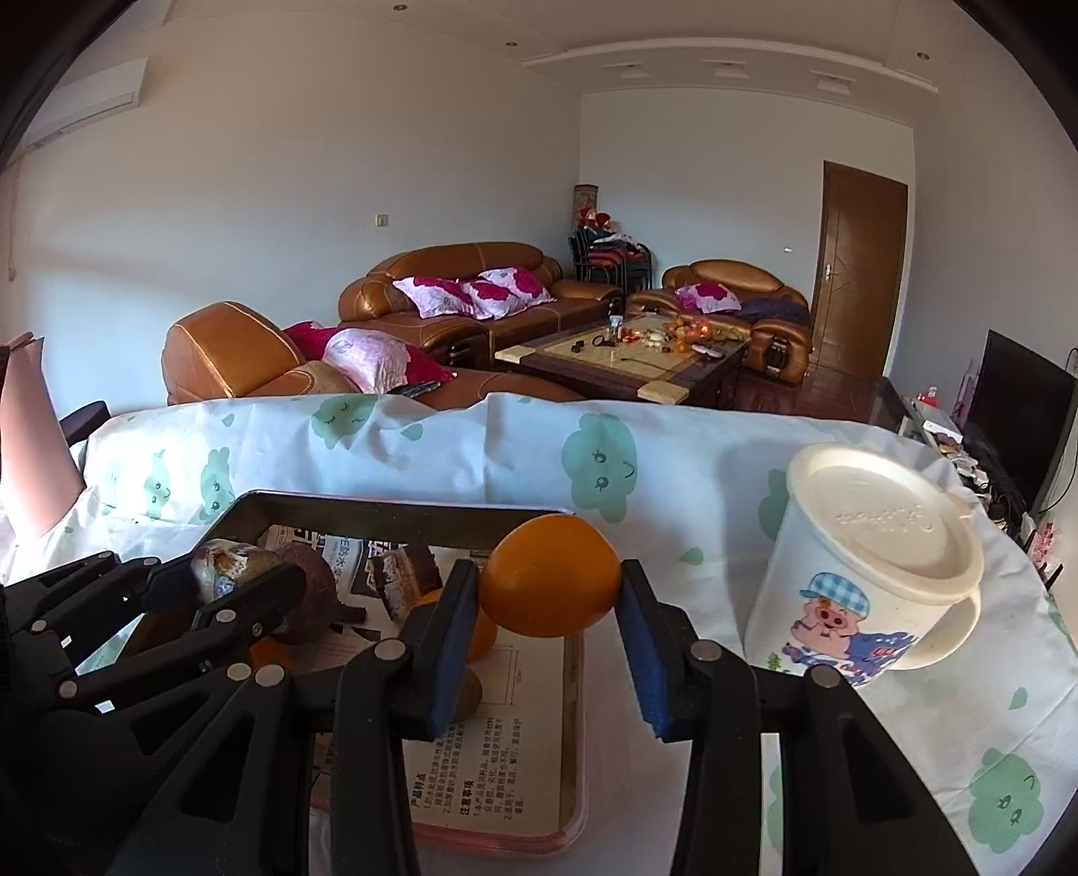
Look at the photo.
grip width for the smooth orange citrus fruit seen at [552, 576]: 4 cm
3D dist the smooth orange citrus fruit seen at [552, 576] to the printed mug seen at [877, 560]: 10 cm
